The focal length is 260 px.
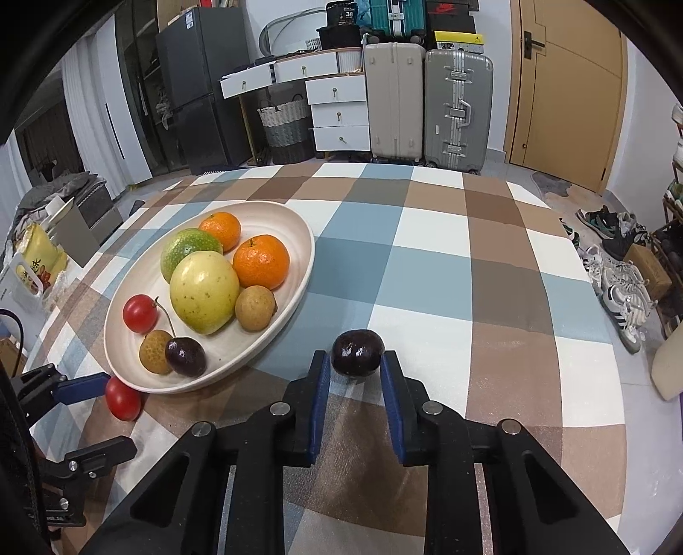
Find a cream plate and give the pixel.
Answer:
(295,295)

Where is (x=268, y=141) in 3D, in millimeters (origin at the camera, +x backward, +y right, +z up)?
(-1511, -592, 1063)

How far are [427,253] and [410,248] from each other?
1.5 centimetres

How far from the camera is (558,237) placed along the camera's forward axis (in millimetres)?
208

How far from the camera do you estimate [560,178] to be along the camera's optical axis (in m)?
1.372

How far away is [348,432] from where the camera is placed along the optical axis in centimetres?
12.0

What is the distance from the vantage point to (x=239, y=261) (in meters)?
0.166

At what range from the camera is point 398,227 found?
0.750 ft

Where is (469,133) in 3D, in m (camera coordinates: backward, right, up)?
(-1.072, 0.595, 0.838)

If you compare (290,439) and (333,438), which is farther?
(333,438)

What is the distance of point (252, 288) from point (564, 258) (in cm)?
26.5

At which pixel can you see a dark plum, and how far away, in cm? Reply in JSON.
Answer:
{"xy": [357, 352], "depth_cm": 12.4}

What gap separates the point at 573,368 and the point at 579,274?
0.103 metres

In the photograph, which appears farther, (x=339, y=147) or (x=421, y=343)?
(x=339, y=147)

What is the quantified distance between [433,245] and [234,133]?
1990mm

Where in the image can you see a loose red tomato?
(123, 398)

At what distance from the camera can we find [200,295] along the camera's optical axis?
133 mm

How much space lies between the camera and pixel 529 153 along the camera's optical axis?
1366 millimetres

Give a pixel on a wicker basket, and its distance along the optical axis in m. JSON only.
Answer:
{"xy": [284, 124], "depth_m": 1.383}

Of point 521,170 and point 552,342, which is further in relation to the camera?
point 521,170

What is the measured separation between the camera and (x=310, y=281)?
192 mm
